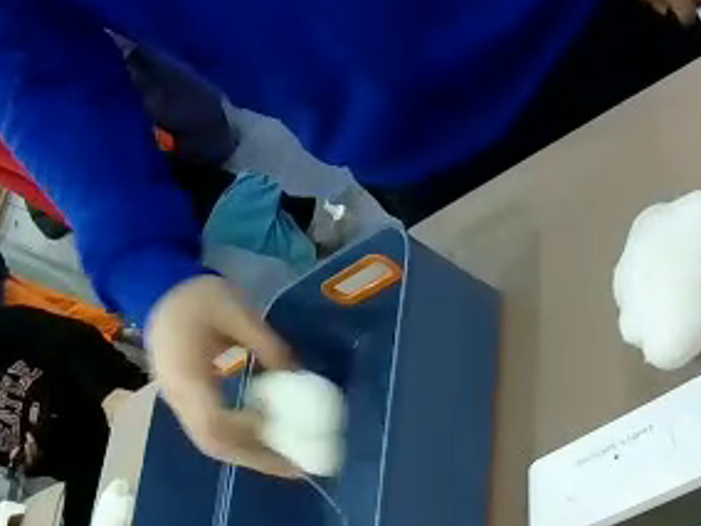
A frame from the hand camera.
quick q: the spot at 408,161 farther from cam than the spot at 233,248? Answer yes or no. no
How much distance separates the camera from the spot at 208,319 in centimetres? Tell me briefly. It's 54 cm away.
Which one is deeper in the image, the spot at 292,245 or the spot at 174,329? Tell me briefly. The more distant is the spot at 292,245.
What depth would a depth sensor at the camera report for the spot at 245,221 in centimetres? Tell me briefly. Its depth is about 259 cm.
Depth to the spot at 230,218, please. Use centimetres. Tell me briefly. Maybe 260 cm.
Can you measure the spot at 233,248 to the spot at 174,329 in centimetres? Tell me briefly. Looks like 216 cm.
How far is the spot at 208,319 to the spot at 245,221 in centimetres? Tell me briefly. Approximately 207 cm.
How far is the spot at 292,245 away from the spot at 230,218 in centimetres? Tell me briefly. Roughly 20 cm in a straight line.
